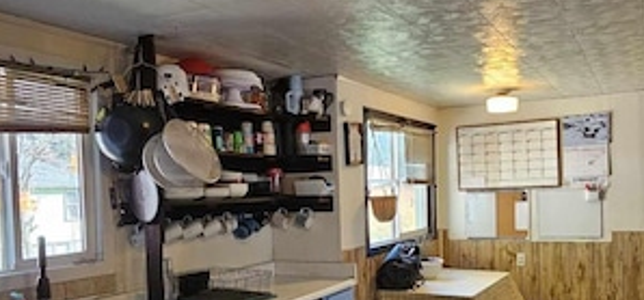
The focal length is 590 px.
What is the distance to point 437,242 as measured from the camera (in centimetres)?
486

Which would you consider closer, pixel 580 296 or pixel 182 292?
pixel 182 292

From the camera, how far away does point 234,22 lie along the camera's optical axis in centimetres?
250

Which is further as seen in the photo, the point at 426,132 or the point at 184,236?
the point at 426,132

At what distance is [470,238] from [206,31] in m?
3.07

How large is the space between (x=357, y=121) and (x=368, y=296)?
112 centimetres

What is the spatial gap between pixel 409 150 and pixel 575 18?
88.3 inches

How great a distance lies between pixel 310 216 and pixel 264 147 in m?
0.53

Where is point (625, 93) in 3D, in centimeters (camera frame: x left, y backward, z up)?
(-229, -427, 42)

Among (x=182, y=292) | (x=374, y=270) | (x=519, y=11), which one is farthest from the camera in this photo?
(x=374, y=270)

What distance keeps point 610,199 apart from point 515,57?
6.14ft

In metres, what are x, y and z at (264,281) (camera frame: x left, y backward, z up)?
(0.31, -3.29, -0.75)

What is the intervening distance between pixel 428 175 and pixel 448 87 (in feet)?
3.52

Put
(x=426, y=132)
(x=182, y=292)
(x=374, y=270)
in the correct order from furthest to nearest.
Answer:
(x=426, y=132), (x=374, y=270), (x=182, y=292)

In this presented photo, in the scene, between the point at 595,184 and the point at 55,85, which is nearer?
the point at 55,85

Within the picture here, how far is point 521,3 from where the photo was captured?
223 centimetres

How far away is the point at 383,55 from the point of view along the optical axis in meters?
3.07

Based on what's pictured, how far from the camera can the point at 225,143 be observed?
3.14 metres

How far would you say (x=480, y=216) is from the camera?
4.81 meters

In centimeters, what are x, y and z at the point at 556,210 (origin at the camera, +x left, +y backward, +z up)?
(-187, -448, -48)

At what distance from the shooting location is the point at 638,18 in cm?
244

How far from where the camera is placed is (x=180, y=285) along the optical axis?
290 cm

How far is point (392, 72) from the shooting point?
3511 mm
